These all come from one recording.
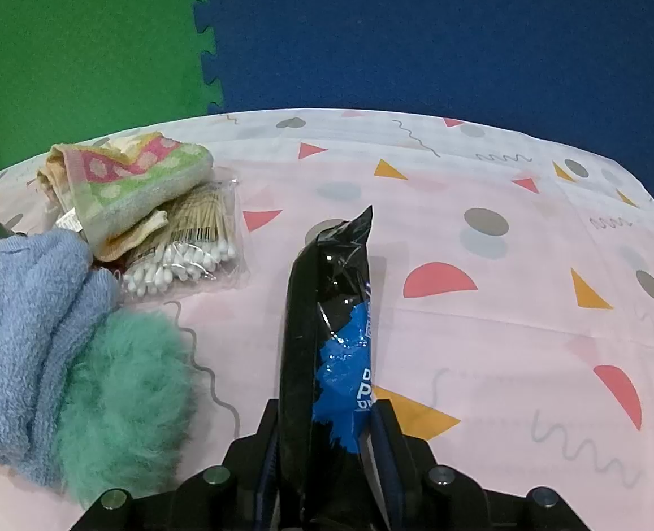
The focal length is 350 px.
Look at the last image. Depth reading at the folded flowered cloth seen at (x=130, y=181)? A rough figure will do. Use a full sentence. Seen from the camera, the folded flowered cloth seen at (x=130, y=181) lies at a depth of 183 mm.
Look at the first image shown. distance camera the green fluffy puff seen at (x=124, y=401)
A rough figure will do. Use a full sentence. The green fluffy puff seen at (x=124, y=401) sits 94 mm from the camera.
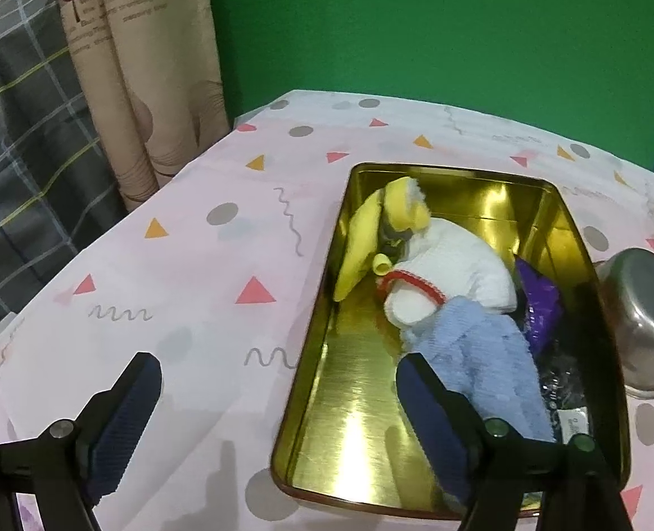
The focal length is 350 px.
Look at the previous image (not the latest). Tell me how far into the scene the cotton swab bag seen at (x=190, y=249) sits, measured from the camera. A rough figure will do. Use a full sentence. The camera sees the cotton swab bag seen at (x=190, y=249) at a depth of 169 mm.
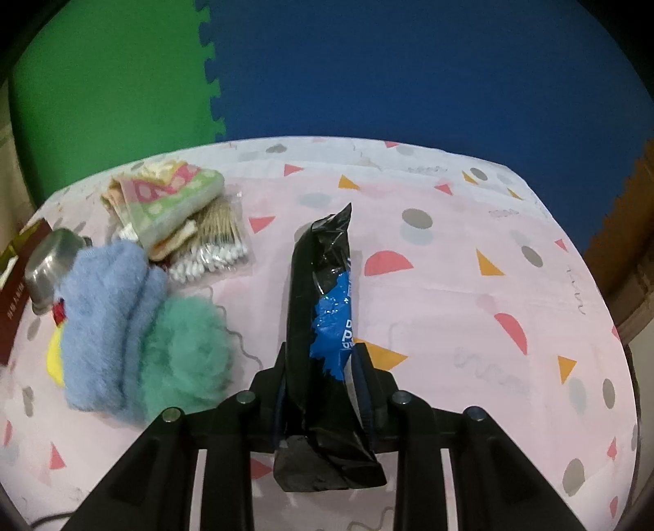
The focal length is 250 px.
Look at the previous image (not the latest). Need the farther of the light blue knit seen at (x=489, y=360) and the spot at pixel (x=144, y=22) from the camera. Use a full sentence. Of the light blue knit seen at (x=489, y=360) and the spot at pixel (x=144, y=22), the camera is farther from the spot at pixel (x=144, y=22).
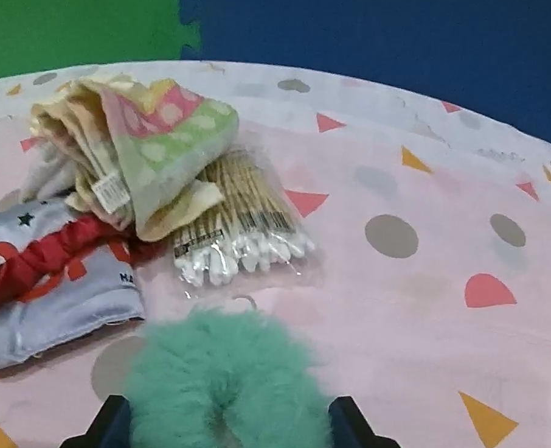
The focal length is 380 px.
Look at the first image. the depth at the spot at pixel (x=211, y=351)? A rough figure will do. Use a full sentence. Along the camera's viewing axis, the spot at pixel (x=211, y=351) is 142 mm out.
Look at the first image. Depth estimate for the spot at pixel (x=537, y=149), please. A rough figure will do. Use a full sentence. From the lens, the spot at pixel (x=537, y=149) is about 318 mm away.
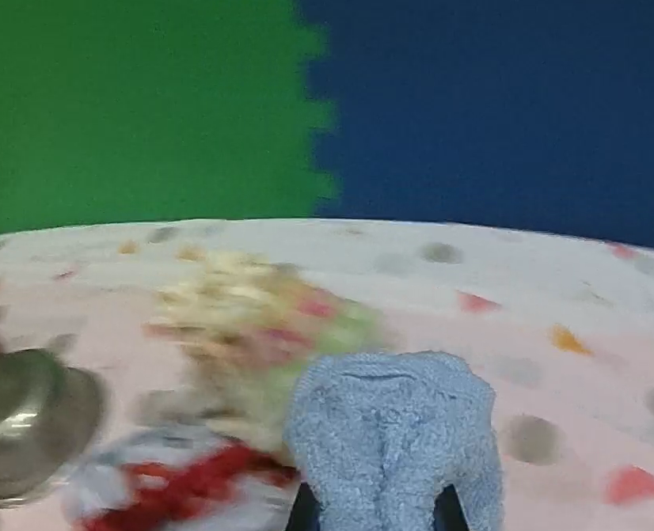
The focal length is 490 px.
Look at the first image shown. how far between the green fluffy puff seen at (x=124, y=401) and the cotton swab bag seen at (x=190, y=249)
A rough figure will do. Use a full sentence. A string stretched from the green fluffy puff seen at (x=124, y=401) to the cotton swab bag seen at (x=190, y=249) would measure 91 mm.
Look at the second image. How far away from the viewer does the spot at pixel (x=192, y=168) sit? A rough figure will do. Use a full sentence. The distance between the lens and the spot at pixel (x=192, y=168) is 382 mm.
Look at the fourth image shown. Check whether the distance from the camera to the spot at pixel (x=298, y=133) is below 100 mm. no
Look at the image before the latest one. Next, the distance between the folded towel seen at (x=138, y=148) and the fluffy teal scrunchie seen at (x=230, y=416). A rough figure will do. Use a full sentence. In the real scene, the folded towel seen at (x=138, y=148) and the fluffy teal scrunchie seen at (x=230, y=416) are separated by 117 mm, point to point.
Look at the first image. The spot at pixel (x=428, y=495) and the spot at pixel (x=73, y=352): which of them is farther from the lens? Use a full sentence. From the camera's viewpoint, the farther of the spot at pixel (x=428, y=495) and the spot at pixel (x=73, y=352) is the spot at pixel (x=73, y=352).
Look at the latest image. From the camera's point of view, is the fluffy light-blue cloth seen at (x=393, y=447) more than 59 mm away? yes
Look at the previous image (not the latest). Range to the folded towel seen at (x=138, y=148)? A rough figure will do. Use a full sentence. Along the camera's viewing axis, the folded towel seen at (x=138, y=148) is 155 mm out.
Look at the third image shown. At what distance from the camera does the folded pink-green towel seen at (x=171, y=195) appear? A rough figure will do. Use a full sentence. Seen from the camera, the folded pink-green towel seen at (x=171, y=195) lies at a depth of 180 mm.
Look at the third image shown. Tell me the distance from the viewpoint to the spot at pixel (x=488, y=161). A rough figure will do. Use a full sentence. The camera's distance to the spot at pixel (x=488, y=161) comes out to 346 mm.
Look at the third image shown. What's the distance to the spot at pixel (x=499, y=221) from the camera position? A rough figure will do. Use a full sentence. From where the picture was taken, the spot at pixel (x=499, y=221) is about 235 mm away.
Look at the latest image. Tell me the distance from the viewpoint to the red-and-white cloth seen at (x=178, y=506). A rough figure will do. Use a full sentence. The camera is separated from the red-and-white cloth seen at (x=178, y=506) by 203 mm.
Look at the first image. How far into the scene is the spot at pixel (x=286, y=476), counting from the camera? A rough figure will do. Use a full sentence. Judging by eye, the spot at pixel (x=286, y=476) is 81 mm from the camera.
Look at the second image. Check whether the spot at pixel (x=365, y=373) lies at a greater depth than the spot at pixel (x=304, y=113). no
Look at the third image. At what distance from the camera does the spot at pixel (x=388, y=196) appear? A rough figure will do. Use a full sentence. The spot at pixel (x=388, y=196) lies at roughly 247 mm from the camera.
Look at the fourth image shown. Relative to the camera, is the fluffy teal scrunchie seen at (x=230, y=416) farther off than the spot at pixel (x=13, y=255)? no
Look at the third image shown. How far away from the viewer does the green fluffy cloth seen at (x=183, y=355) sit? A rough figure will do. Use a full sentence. The range from the camera to the green fluffy cloth seen at (x=183, y=355) is 108 mm.
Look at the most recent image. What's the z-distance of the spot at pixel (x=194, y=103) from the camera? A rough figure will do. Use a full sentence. The depth at the spot at pixel (x=194, y=103) is 473 mm.
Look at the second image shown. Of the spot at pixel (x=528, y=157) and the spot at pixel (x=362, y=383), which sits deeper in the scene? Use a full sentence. Comparing the spot at pixel (x=362, y=383) and the spot at pixel (x=528, y=157), the more distant object is the spot at pixel (x=528, y=157).
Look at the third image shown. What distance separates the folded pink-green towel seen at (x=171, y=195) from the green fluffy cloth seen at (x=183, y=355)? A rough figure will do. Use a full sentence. The straight-line distance between the folded pink-green towel seen at (x=171, y=195) and the green fluffy cloth seen at (x=183, y=355) is 146 mm.
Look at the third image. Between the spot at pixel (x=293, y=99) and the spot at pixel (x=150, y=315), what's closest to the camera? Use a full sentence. Depth-wise, of the spot at pixel (x=293, y=99) and the spot at pixel (x=150, y=315), the nearer is the spot at pixel (x=150, y=315).
